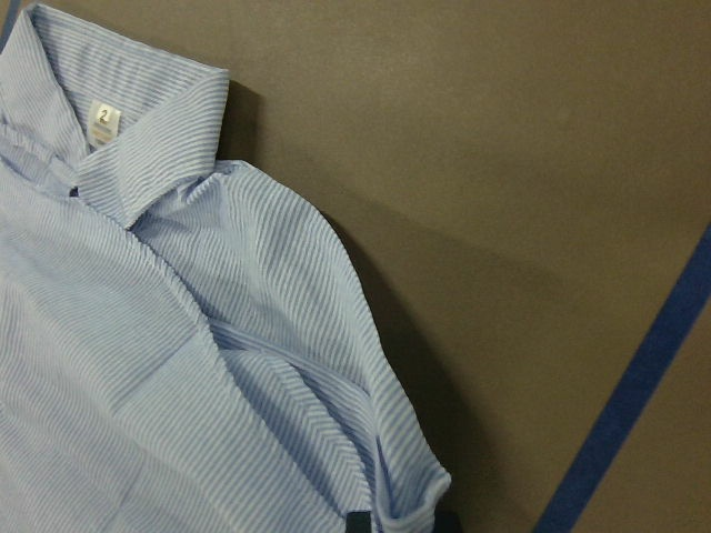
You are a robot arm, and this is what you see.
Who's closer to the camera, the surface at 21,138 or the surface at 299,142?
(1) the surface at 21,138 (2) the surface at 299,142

2

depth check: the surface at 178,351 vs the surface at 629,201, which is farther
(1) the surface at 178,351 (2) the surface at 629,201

1

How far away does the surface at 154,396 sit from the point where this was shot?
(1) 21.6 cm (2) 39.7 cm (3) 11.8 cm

1

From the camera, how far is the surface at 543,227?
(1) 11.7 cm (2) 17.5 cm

2

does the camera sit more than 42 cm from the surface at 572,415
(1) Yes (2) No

2

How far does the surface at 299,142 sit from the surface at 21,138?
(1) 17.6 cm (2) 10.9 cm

1

